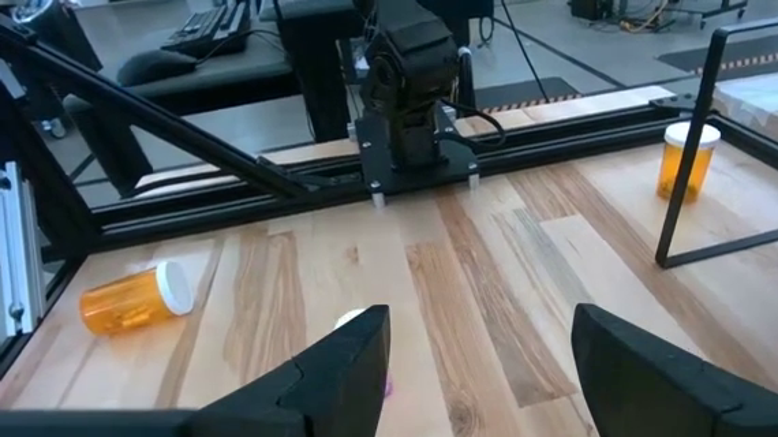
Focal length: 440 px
The z-distance from the camera to the white cap at (178, 298) is 358 millimeters.
To grasp the orange bottle at (146, 298), the gripper must open about 40 millimeters.
distance from the orange bottle at (146, 298) to the white cap at (178, 298) is roughly 22 millimeters
